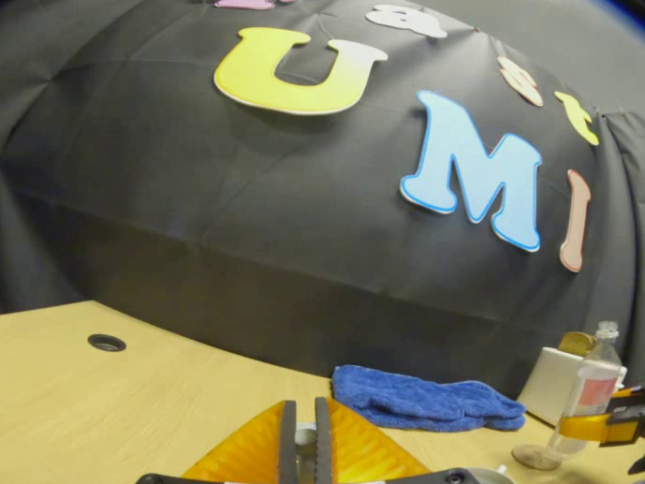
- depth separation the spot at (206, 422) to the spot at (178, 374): 3.4 inches
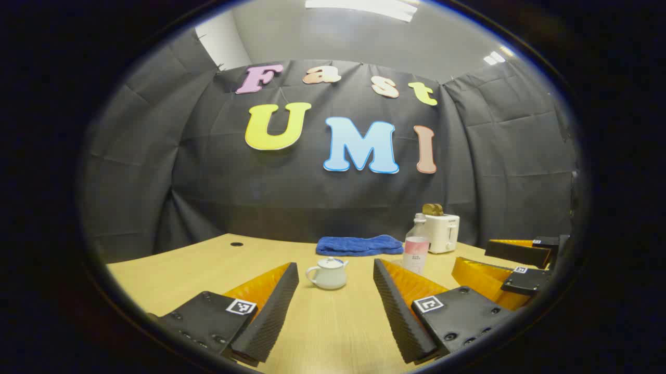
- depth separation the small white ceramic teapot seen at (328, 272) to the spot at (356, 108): 19.1 inches
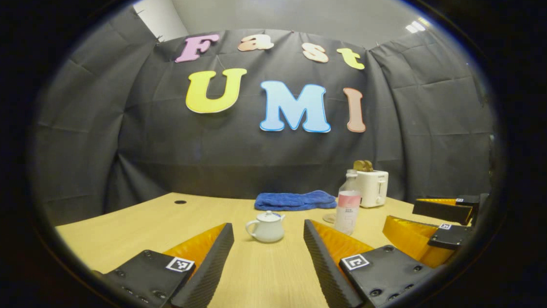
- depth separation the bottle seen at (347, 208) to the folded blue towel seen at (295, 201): 11.7 inches
